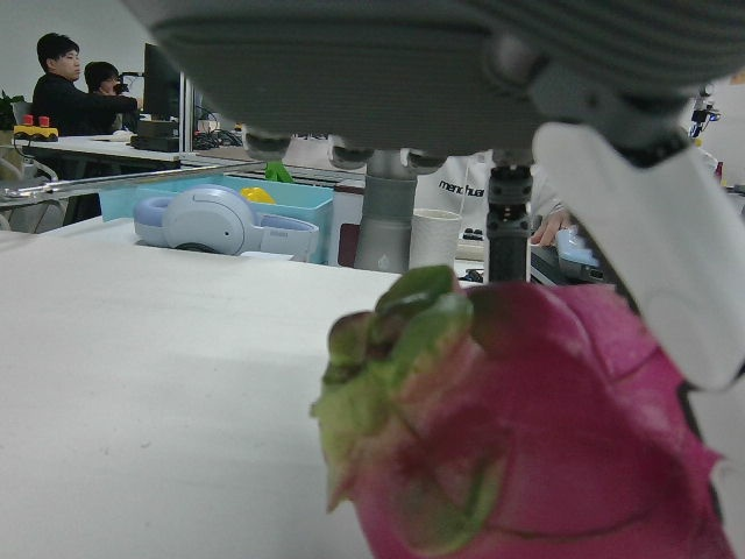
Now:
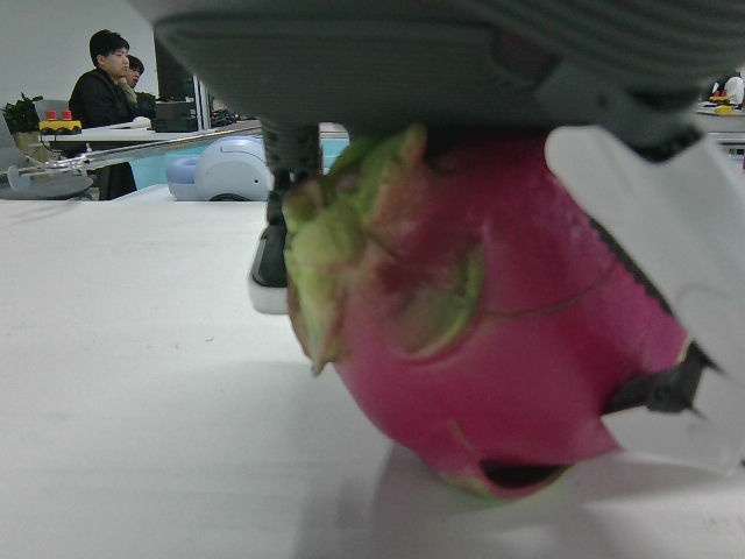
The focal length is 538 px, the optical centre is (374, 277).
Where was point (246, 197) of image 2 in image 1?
[214, 248]
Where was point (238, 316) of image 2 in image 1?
[184, 412]
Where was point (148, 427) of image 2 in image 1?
out of view
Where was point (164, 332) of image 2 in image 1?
[97, 429]
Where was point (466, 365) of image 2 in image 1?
out of view
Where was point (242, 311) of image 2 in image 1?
[190, 406]
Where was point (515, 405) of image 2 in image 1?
out of view
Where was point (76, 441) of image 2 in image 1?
out of view
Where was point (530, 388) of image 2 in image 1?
out of view
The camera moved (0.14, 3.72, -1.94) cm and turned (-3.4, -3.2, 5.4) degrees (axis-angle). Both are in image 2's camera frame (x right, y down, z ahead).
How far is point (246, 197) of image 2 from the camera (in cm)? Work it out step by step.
Same point in image 1: (214, 248)
Lens distortion: small
Corrected for the turn = (214, 248) rotated by (3.4, 3.2, -5.4) degrees = (242, 230)
Disparity in y = 230 - 197 = 33 px
Pixels from centre = 230 - 277 = -47 px
Depth = (focal length * move down - pixels from centre * move ahead) / disparity = (538 * 3.72 - (-47) * (-1.94)) / 33 = (2001.36 - 91.18) / 33 = 1910.18 / 33 = 57.9 cm
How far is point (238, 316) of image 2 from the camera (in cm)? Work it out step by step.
Same point in image 1: (184, 412)
Lens distortion: small
Corrected for the turn = (184, 412) rotated by (3.4, 3.2, -5.4) degrees = (231, 392)
Disparity in y = 392 - 316 = 76 px
Pixels from centre = 392 - 277 = 115 px
Depth = (focal length * move down - pixels from centre * move ahead) / disparity = (538 * 3.72 - 115 * (-1.94)) / 76 = (2001.36 - (-223.1)) / 76 = 2224.46 / 76 = 29.3 cm
